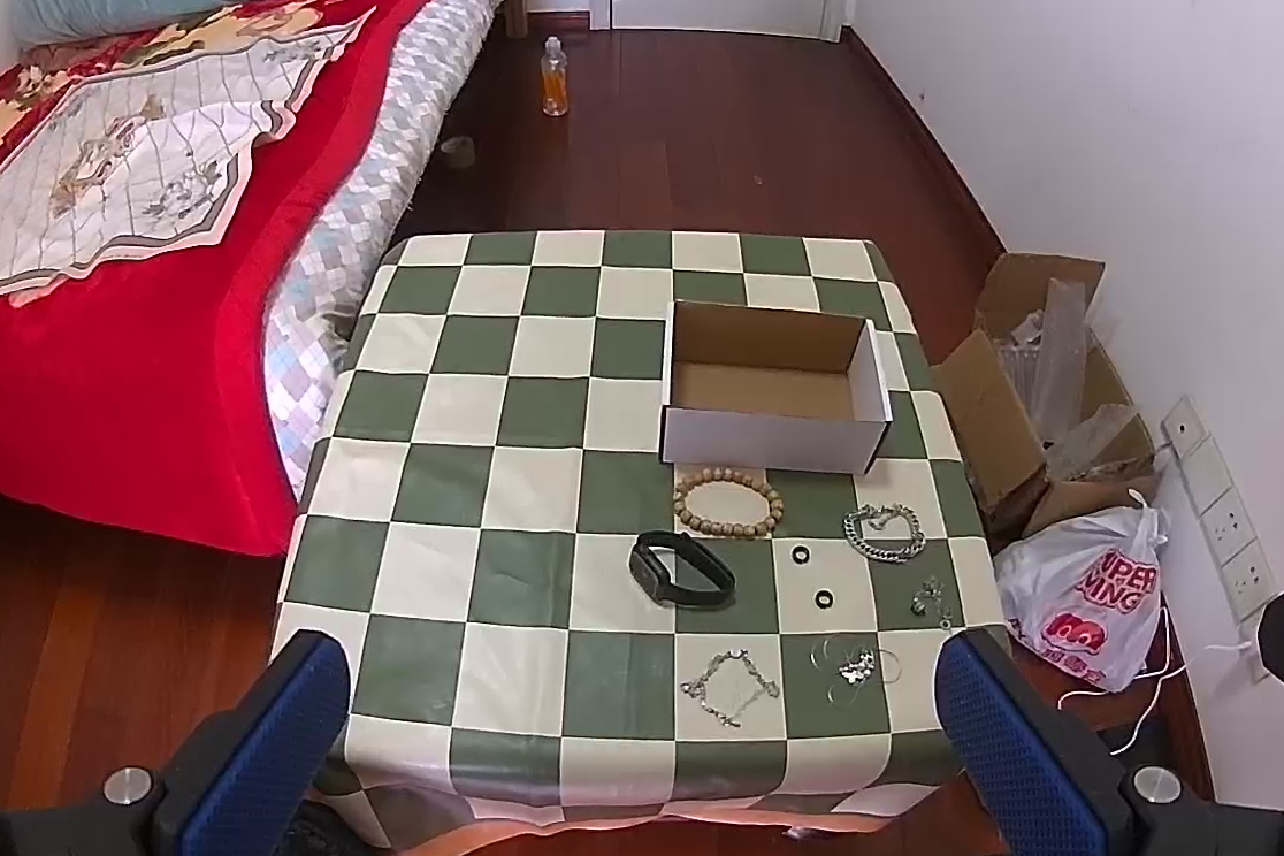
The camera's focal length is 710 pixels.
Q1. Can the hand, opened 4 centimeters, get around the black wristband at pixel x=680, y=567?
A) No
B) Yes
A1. A

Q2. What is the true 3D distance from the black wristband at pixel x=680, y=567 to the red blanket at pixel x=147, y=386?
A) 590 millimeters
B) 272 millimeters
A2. A

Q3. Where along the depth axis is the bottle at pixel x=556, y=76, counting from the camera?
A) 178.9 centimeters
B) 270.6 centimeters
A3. A

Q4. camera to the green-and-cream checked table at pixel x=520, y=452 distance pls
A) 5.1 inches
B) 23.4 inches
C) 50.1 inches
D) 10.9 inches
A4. B

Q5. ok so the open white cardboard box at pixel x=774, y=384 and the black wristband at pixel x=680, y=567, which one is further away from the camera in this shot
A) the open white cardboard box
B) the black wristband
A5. A

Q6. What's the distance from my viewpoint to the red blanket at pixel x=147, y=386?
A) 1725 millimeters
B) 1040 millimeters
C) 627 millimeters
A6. C

